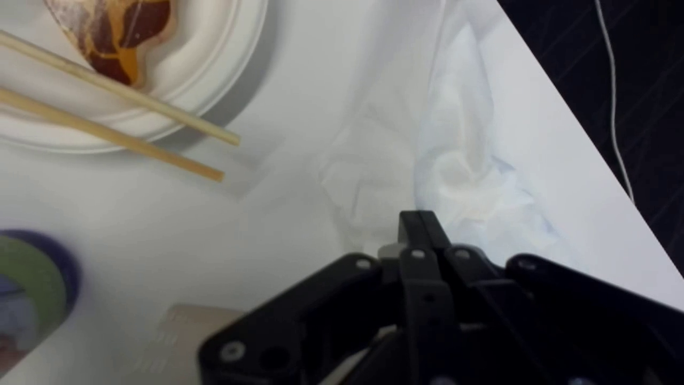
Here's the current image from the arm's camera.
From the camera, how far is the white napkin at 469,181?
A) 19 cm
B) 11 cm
A)
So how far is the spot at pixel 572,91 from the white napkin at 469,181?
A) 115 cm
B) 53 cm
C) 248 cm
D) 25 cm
A)
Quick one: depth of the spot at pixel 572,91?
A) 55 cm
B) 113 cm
B)
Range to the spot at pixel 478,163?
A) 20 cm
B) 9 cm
A)
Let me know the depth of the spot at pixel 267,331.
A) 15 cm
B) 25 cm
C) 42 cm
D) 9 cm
D)
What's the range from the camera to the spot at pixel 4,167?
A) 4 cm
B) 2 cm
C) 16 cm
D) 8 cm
C)
